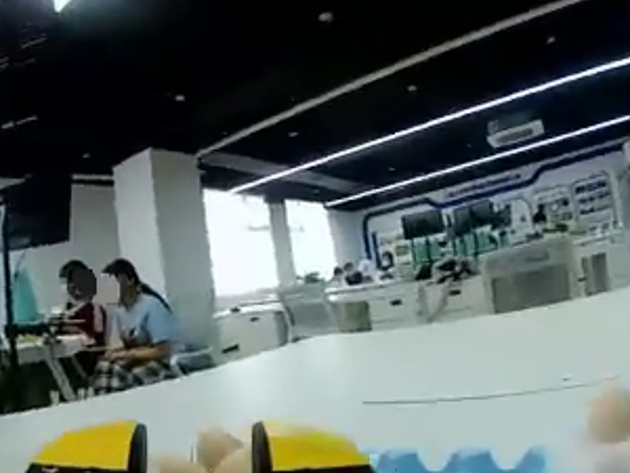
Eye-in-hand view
**Which is farther away in this picture, pixel (3, 406) or pixel (250, 167)? Return JSON.**
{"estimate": "pixel (250, 167)"}

**Report the depth value at pixel (431, 192). (in meters) Return JSON.**
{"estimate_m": 5.70}

**Estimate, in the real 3D scene, the distance from pixel (250, 167) to pixel (456, 238). (in meters) Return JSON.**
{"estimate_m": 2.74}

**Give me the direct distance from pixel (416, 396) to pixel (337, 310). (in meters) Return JSON.**
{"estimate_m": 2.66}

**Is pixel (456, 238) less than 8.2m away from where the picture was taken? Return JSON.**
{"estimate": true}

